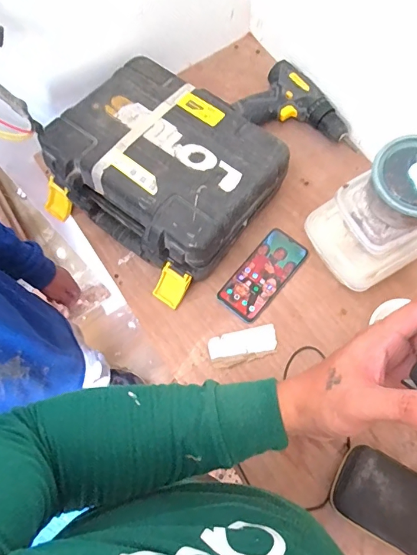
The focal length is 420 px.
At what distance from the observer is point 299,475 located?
23.43 inches

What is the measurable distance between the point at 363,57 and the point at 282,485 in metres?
0.782

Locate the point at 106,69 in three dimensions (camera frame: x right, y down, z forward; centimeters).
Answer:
(-18.0, -36.6, 75.8)

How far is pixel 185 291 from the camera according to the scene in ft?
2.235

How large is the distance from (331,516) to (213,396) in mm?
370

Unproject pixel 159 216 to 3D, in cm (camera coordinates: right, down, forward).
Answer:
(-6.9, -8.6, 59.6)

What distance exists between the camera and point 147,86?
0.692 metres

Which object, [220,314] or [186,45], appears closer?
[220,314]

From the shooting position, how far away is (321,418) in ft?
0.993

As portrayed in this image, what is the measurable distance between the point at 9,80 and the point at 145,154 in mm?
236

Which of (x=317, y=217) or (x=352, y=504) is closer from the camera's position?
(x=352, y=504)

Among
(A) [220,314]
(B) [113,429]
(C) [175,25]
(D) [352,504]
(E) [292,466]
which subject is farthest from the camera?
(C) [175,25]

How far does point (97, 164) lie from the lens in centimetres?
62.2

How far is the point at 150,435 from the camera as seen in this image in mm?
333

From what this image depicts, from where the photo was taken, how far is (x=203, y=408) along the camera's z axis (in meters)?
0.339

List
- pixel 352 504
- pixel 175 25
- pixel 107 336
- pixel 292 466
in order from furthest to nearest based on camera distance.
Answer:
pixel 107 336 > pixel 175 25 > pixel 292 466 > pixel 352 504

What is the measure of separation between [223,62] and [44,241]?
3.613 ft

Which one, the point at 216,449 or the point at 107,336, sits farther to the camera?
the point at 107,336

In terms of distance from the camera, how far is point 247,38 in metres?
0.874

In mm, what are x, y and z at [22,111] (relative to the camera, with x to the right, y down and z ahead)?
(-238, -212, 550)

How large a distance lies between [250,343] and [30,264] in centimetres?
39.7

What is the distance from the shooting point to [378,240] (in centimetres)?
57.4

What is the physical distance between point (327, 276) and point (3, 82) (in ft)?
1.902
